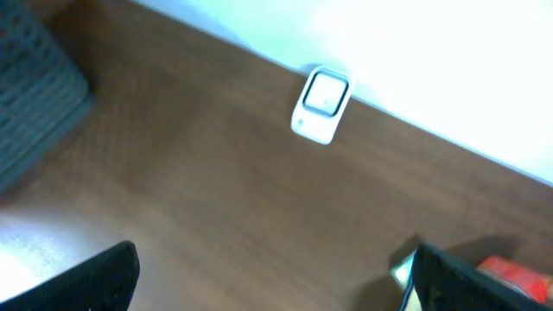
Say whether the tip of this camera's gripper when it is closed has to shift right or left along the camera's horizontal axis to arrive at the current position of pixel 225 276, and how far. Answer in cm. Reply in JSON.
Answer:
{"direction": "left", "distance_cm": 8.4}

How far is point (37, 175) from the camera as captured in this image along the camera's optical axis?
1.942ft

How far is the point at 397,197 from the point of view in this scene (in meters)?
0.538

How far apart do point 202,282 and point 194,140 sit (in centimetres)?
28.7

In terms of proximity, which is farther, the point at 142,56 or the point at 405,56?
the point at 142,56

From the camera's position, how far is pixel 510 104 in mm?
451

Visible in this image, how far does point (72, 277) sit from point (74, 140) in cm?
69.0

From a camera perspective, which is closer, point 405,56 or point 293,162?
point 405,56

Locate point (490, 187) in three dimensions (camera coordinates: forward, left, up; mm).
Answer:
(539, -420, -63)

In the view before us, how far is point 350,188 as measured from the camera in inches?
21.62

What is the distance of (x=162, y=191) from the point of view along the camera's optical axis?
0.565 meters

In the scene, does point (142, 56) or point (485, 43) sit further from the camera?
point (142, 56)

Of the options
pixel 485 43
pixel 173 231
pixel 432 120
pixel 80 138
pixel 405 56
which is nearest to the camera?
pixel 485 43

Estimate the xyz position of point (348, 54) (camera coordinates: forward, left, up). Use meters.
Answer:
(0.552, -0.147, 0.197)

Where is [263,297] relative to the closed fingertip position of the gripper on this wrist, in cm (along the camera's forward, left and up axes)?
(38.0, 1.8, -20.9)

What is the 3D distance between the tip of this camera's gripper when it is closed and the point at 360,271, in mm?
452

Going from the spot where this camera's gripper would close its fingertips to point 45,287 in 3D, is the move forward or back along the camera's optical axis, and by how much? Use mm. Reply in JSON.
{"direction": "back", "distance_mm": 32}

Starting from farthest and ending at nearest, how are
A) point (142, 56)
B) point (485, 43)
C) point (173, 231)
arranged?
point (142, 56), point (173, 231), point (485, 43)

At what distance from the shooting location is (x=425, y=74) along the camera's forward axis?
492mm

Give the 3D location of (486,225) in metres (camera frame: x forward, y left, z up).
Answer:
(0.508, -0.388, -0.131)

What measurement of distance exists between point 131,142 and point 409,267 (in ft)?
1.964

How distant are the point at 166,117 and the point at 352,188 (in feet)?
1.436

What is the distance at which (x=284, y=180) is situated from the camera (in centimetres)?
56.3

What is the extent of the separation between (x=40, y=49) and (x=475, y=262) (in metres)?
0.849

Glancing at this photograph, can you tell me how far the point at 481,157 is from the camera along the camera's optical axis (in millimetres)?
564

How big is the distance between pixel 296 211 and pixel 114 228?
353 mm

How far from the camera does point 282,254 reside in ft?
1.653
